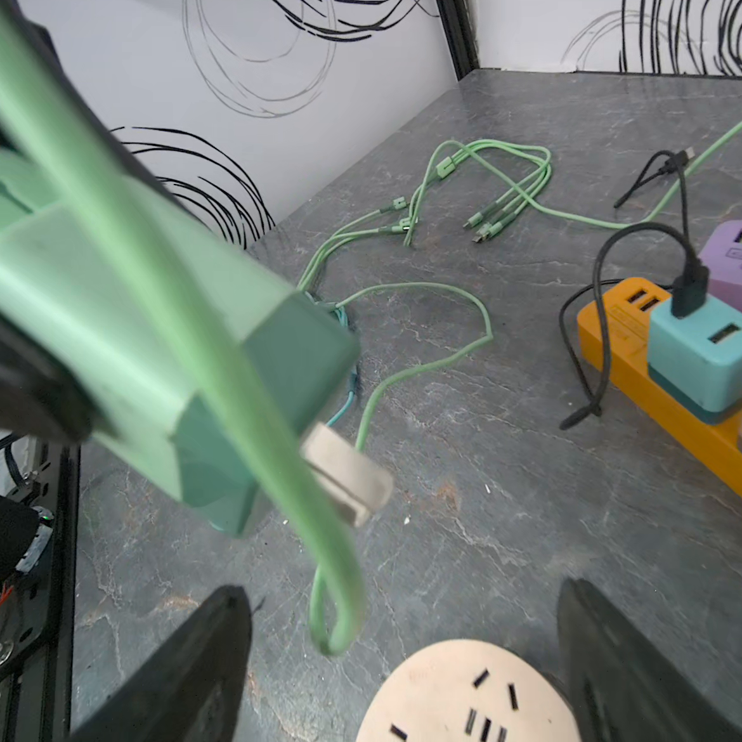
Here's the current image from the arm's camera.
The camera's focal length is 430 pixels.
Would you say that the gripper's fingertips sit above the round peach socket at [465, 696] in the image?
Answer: Yes
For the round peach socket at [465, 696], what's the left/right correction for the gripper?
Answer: Right by 2.8 cm
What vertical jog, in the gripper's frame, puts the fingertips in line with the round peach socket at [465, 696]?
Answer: Down by 10.9 cm
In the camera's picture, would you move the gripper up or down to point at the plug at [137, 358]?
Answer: Up
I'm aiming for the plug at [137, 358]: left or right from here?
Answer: Left
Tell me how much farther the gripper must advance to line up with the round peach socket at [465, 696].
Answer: Approximately 3.7 cm
